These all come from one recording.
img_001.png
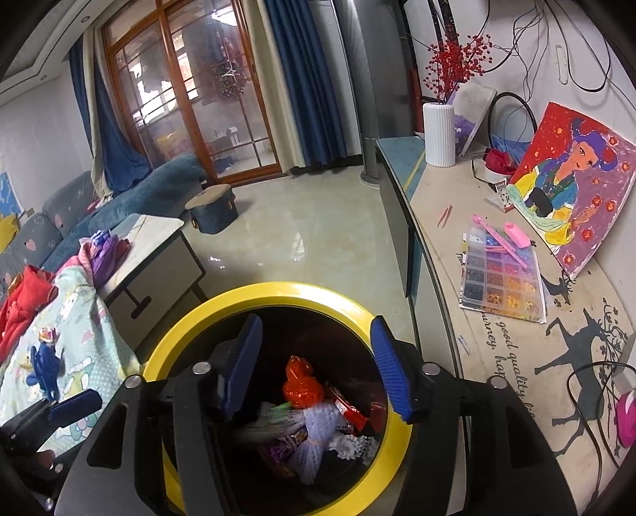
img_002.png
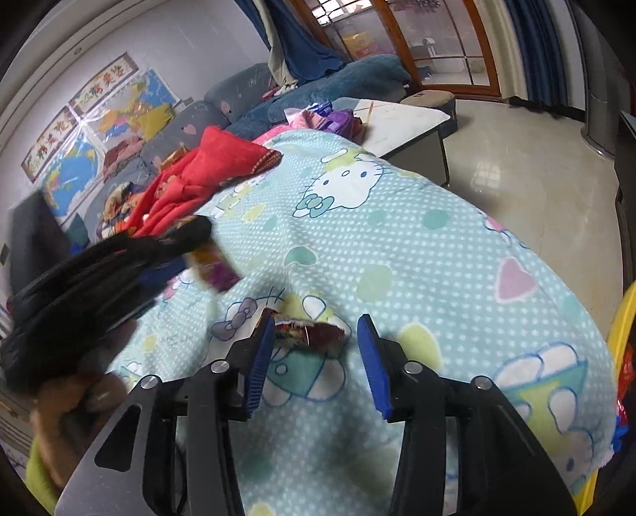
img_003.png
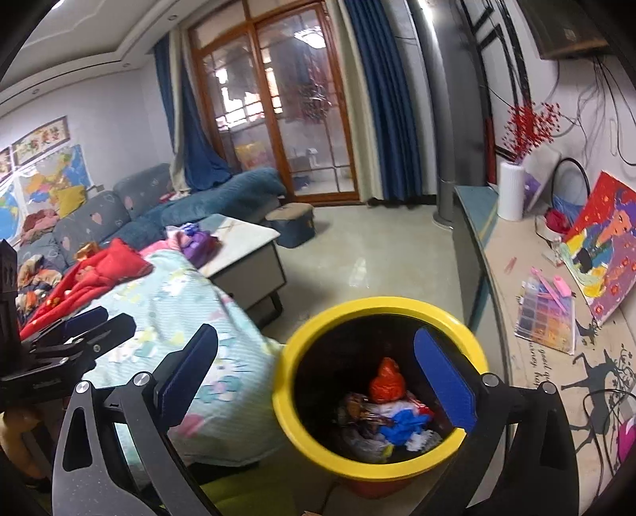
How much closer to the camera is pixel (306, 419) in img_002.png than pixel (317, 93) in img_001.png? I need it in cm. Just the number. 132.1
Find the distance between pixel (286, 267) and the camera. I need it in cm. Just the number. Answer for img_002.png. 19.6
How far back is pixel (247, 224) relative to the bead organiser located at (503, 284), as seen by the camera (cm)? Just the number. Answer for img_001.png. 125.6
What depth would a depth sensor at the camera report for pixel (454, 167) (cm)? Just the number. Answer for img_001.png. 61.2
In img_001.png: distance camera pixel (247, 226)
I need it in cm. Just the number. 150.2
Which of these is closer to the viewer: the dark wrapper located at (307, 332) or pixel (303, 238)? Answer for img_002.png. dark wrapper located at (307, 332)
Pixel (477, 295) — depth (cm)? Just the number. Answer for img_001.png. 26.7
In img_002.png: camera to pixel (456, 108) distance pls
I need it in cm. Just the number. 131.5
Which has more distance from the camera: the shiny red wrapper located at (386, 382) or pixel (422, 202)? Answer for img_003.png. pixel (422, 202)
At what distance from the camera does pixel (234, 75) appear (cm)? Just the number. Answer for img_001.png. 161.7
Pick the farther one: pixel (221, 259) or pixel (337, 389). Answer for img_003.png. pixel (221, 259)
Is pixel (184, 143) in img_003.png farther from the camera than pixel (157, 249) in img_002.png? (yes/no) Yes.
